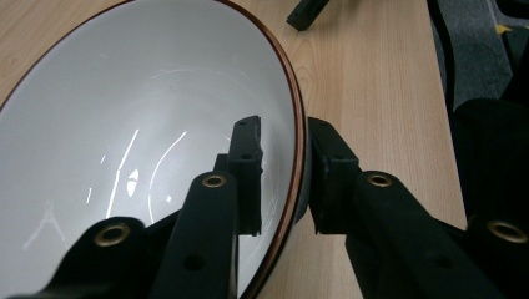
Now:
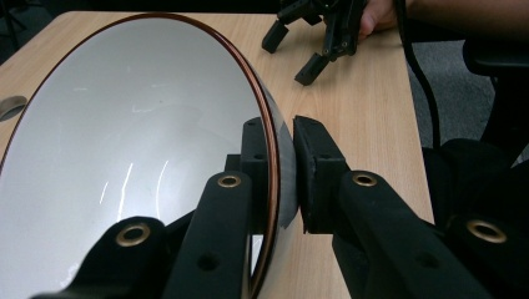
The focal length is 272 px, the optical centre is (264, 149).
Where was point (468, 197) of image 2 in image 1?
[492, 167]
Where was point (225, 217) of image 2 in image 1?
on the gripper
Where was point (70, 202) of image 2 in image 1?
out of view
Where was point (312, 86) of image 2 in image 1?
[309, 31]
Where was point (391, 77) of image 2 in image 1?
[407, 19]
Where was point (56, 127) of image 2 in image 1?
out of view
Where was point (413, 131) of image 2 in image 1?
[436, 86]
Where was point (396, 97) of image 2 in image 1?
[414, 44]
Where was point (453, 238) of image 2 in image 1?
on the gripper
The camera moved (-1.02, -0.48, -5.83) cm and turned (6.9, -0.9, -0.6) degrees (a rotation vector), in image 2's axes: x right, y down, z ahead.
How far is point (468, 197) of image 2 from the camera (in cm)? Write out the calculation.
Same point in image 1: (492, 167)
Lens distortion: small
Corrected for the turn = (492, 167) rotated by (-6.9, 0.9, 0.6) degrees = (503, 203)
Parallax in x = 503 − 468 = 35 px
Pixels from centre = 503 − 264 = 239 px
Depth = (focal length × move right − pixels from centre × move ahead) ÷ parallax = (272 × (-1.02) − 239 × (-5.83)) ÷ 35 = (-277.44 − (-1393.37)) ÷ 35 = 1115.93 ÷ 35 = 31.9 cm
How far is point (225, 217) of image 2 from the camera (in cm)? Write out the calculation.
Same point in image 1: it moves with the camera, so can't triangulate
Depth by eye ≈ 6.1 cm
